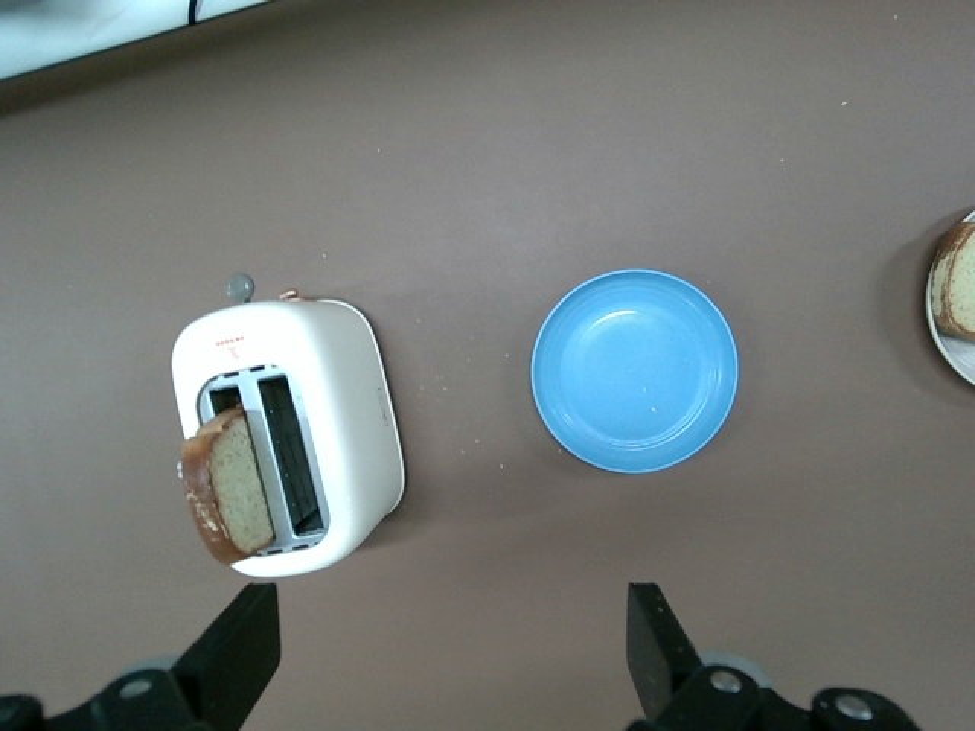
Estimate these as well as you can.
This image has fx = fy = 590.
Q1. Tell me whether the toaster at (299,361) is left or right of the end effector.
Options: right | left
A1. left

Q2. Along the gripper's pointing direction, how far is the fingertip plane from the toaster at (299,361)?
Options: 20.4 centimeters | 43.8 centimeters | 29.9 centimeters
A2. 29.9 centimeters

